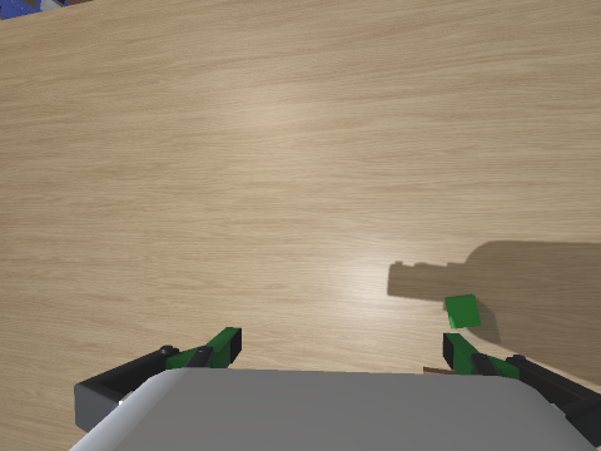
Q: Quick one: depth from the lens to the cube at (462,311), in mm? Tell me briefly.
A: Somewhere near 342 millimeters.
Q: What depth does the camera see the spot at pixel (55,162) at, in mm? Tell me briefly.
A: That's 646 millimeters.
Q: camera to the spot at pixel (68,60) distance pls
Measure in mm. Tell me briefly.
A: Looks like 667 millimeters.
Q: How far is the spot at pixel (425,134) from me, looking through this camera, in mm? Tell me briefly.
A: About 409 millimeters.
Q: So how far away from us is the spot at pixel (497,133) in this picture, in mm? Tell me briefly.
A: Approximately 376 millimeters.
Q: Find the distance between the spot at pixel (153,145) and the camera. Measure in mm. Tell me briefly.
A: Looks like 569 millimeters.
